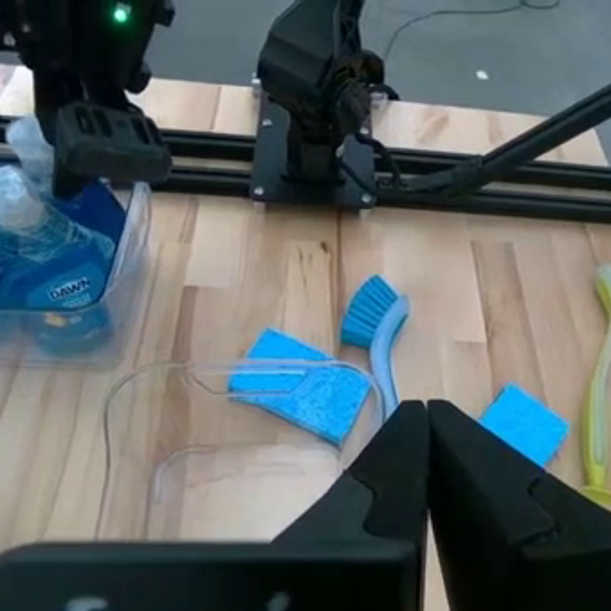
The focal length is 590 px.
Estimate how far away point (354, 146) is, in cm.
62.0
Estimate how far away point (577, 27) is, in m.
2.662
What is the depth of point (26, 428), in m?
0.434
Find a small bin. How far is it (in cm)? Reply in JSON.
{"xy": [220, 469], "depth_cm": 43.8}
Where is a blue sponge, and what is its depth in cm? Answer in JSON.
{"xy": [525, 424], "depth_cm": 47.9}
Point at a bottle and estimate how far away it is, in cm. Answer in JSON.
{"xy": [53, 255], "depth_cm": 38.8}
